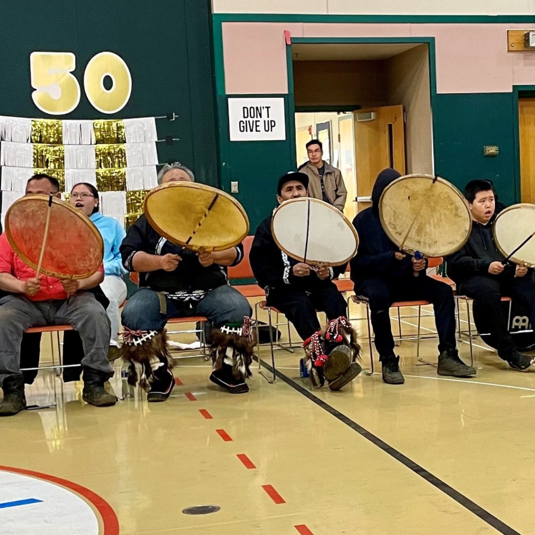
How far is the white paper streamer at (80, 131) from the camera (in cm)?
798.0
